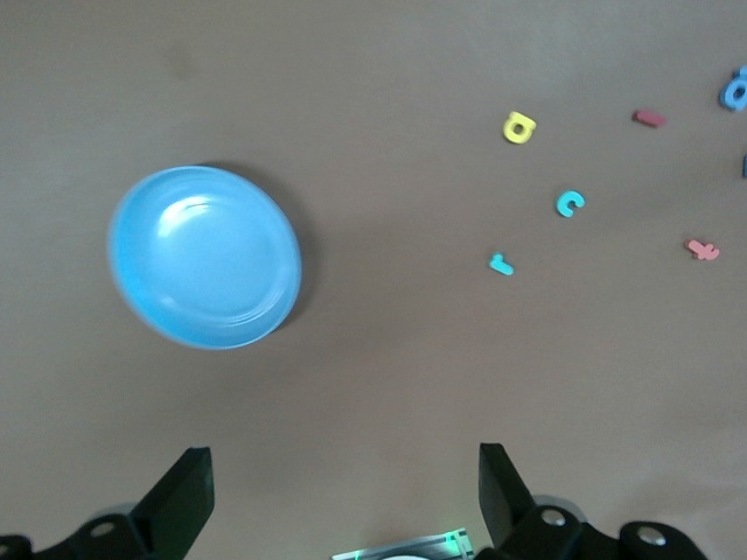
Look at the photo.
Quick check: width of the blue plate in millimetres? Roughly is fine. Say it as you would aloud. Two hundred millimetres.
